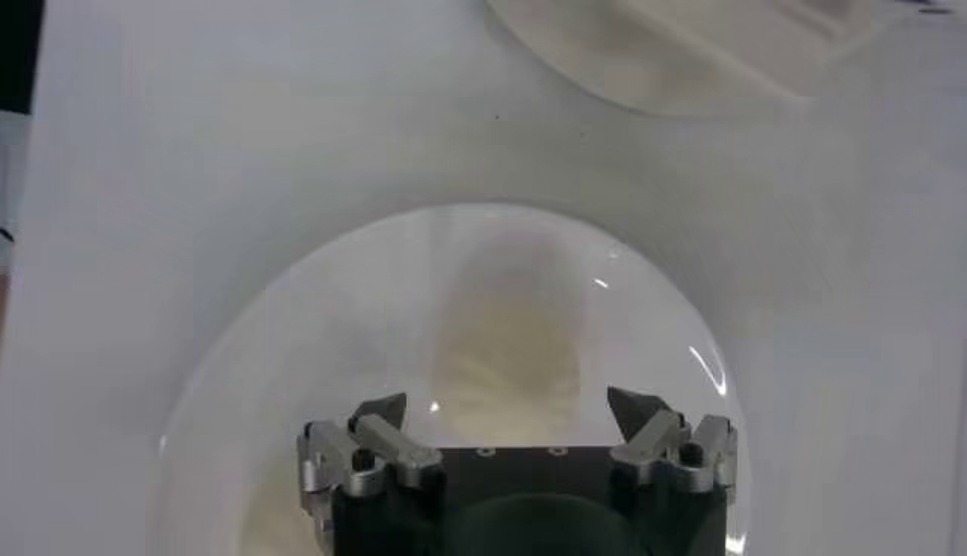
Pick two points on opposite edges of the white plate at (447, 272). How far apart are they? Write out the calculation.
Physical span ≈ 26.8 cm
Opposite edges: (166, 435), (678, 293)
Apparent span = √((678 - 166)² + (435 - 293)²) = 531 px
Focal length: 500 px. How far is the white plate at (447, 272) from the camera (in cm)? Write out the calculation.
Depth = focal length × physical span / apparent span = 500 × 26.8 / 531 = 25.2 cm
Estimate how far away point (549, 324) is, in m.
0.280
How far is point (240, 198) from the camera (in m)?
0.250
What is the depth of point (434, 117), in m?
0.273
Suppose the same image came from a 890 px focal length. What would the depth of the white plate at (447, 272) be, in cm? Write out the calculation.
Depth = focal length × physical span / apparent span = 890 × 26.8 / 531 = 44.9 cm
